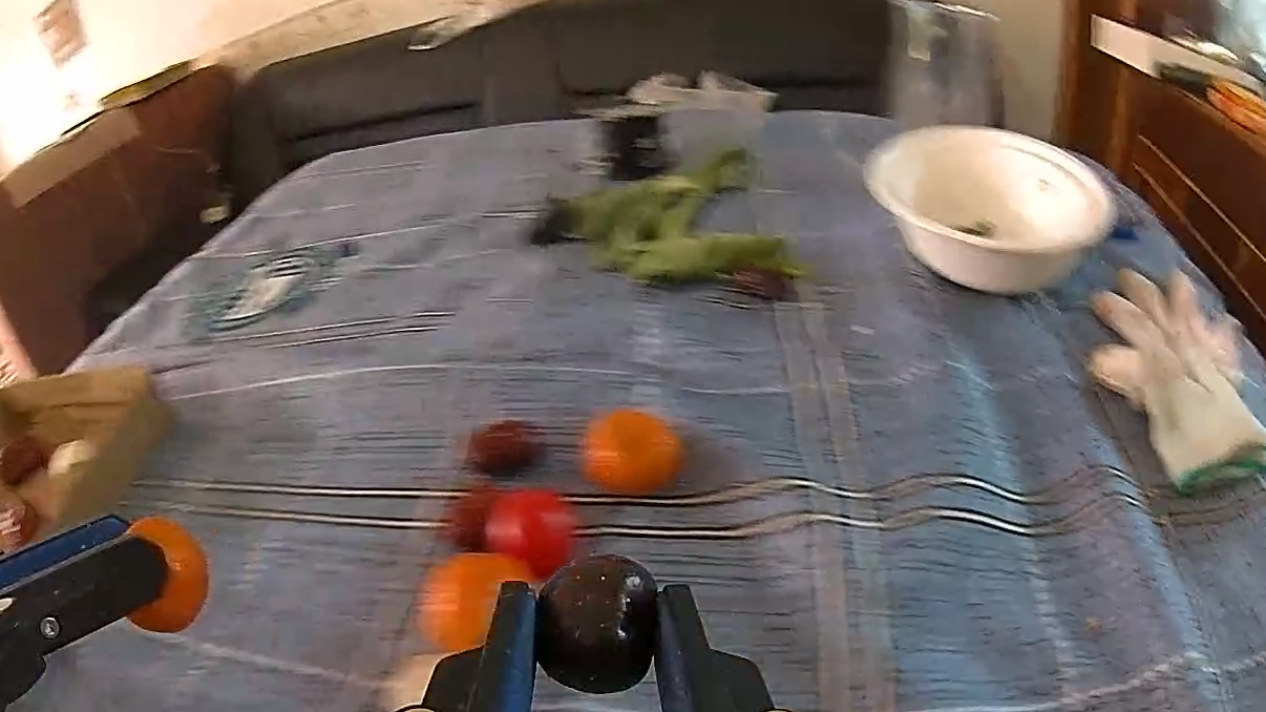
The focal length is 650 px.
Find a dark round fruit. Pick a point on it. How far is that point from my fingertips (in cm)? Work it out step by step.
Where the fingertips would meet: pixel (592, 612), depth ≈ 12.9 cm
Dark round fruit: pixel (594, 635), depth ≈ 11.0 cm
Forward = object depth − fingertip depth = 11.0 − 12.9 = -1.9 cm
Right of the fingertips ≈ 0.0 cm
Down from the fingertips ≈ -0.1 cm
Straight-line distance = √(forward² + right² + down²) = √((-1.9)² + 0.0² + (-0.1)²) = 1.9 cm
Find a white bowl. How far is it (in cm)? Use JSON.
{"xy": [991, 209], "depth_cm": 34.3}
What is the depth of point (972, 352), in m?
0.273
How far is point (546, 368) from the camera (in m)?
0.310
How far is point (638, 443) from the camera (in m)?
0.240
